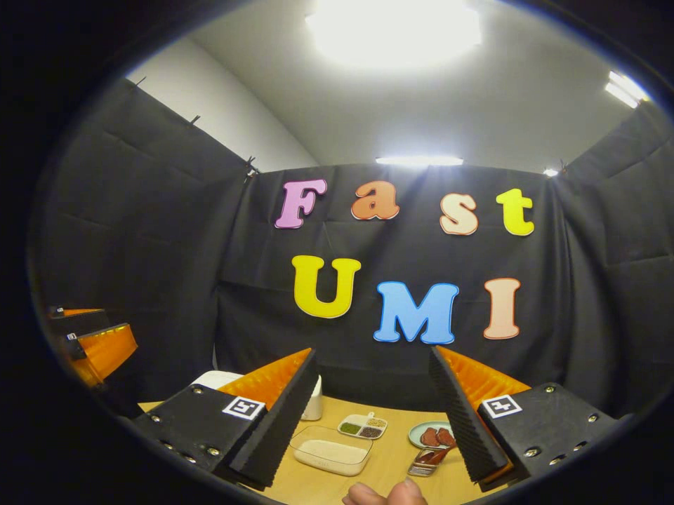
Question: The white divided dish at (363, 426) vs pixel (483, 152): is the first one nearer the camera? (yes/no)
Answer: yes

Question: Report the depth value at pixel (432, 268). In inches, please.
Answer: Looks like 35.4 inches.

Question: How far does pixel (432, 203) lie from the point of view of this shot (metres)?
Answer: Its depth is about 0.991 metres.

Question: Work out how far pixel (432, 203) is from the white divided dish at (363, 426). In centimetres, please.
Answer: Best guess: 113.4 centimetres.

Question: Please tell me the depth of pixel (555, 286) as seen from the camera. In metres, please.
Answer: That's 0.636 metres.

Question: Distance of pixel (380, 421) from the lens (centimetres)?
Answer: 59.9 centimetres.

